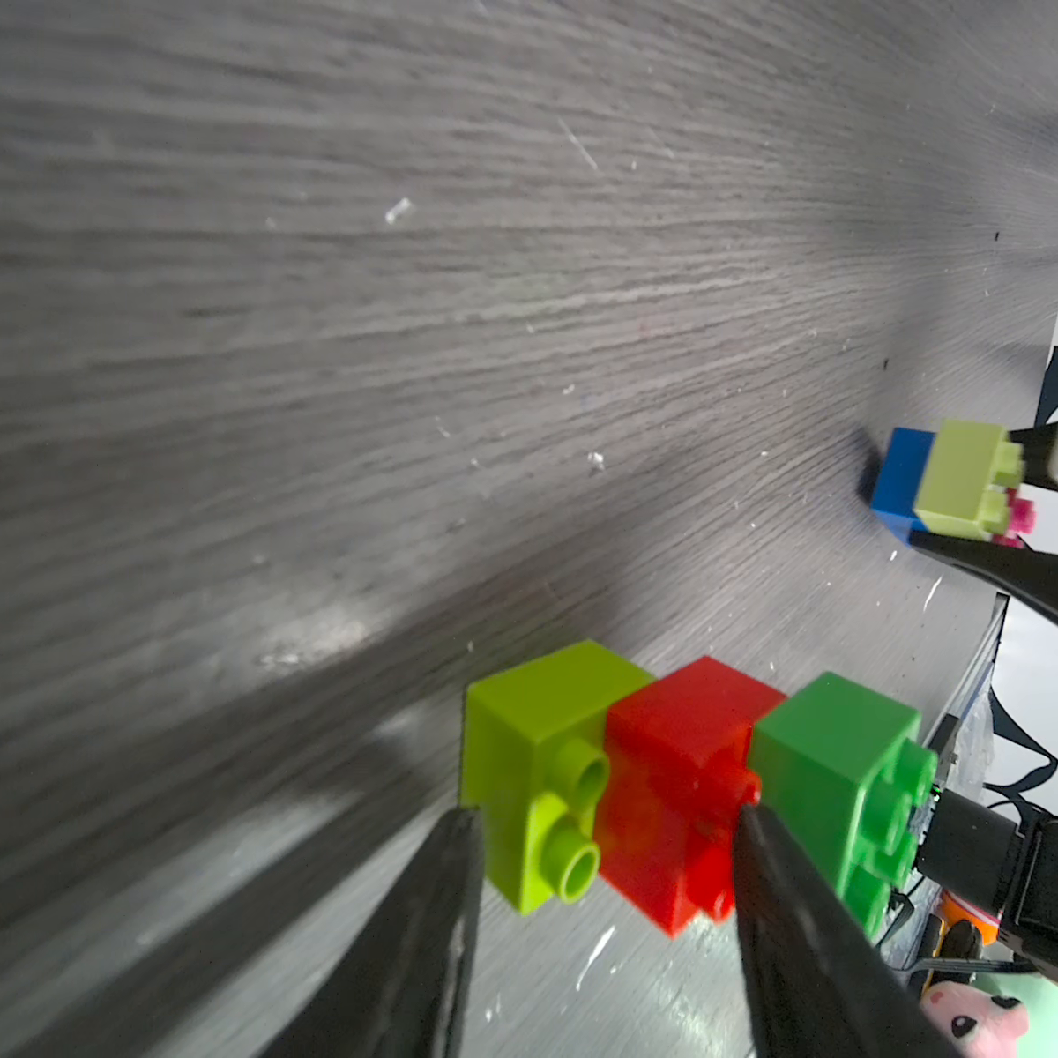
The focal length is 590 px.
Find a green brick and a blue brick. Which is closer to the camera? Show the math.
Green brick: pixel (536, 765), depth ≈ 8.9 cm
Blue brick: pixel (912, 443), depth ≈ 22.4 cm
Compare the depths: 8.9 < 22.4
Closer: green brick
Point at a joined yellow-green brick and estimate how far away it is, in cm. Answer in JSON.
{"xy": [977, 465], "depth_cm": 20.0}
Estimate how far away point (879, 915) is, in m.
0.10
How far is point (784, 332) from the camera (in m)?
0.15
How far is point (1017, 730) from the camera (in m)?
0.65
